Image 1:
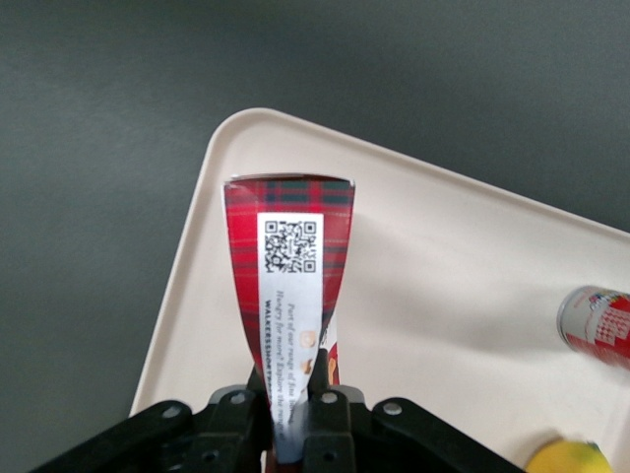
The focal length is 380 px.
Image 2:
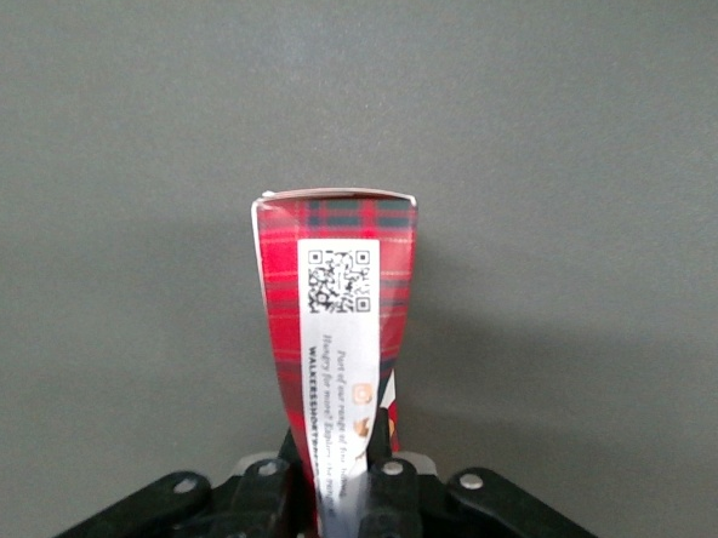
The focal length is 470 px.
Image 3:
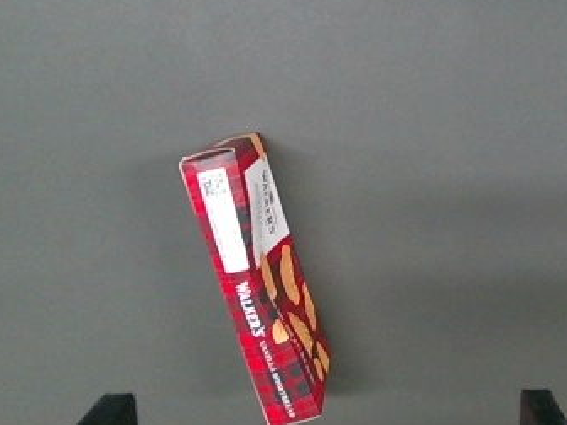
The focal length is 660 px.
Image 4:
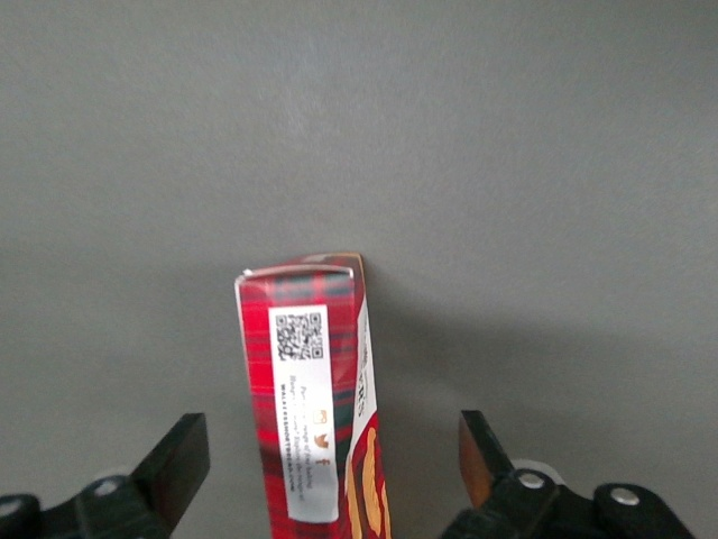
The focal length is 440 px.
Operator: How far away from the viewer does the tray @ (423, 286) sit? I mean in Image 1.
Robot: 27.9 cm
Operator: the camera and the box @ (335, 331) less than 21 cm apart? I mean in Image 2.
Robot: yes
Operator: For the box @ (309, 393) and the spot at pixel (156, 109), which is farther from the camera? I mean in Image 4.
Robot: the spot at pixel (156, 109)
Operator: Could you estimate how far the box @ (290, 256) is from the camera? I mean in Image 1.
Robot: 11.4 cm
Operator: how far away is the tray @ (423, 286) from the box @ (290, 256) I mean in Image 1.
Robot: 18.8 cm
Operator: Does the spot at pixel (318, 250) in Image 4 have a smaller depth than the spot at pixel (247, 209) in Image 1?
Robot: no
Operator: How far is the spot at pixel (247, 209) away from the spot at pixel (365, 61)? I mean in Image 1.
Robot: 19.8 cm
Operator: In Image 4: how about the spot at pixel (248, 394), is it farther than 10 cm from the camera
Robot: yes
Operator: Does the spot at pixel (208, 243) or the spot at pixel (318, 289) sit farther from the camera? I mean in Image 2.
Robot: the spot at pixel (208, 243)
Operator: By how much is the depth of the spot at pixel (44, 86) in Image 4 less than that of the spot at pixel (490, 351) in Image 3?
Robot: 32.5 cm
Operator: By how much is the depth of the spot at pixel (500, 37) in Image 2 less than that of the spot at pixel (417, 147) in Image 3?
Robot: 32.8 cm
